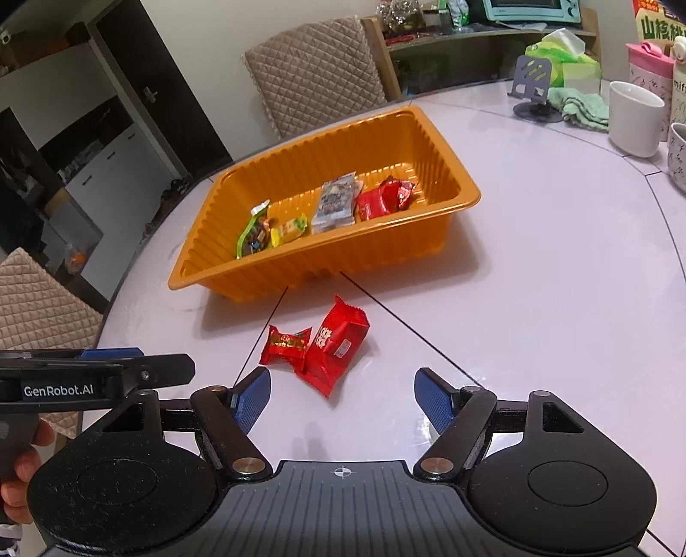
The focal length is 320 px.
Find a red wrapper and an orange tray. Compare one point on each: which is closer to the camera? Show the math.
Red wrapper: at (341, 333), depth ≈ 21.6 cm
Orange tray: at (398, 142), depth ≈ 35.5 cm
Compare the depths: 21.6 < 35.5
Closer to the camera: red wrapper
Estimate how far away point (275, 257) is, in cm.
23.6
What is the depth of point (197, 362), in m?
0.29
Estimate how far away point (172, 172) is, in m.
2.73
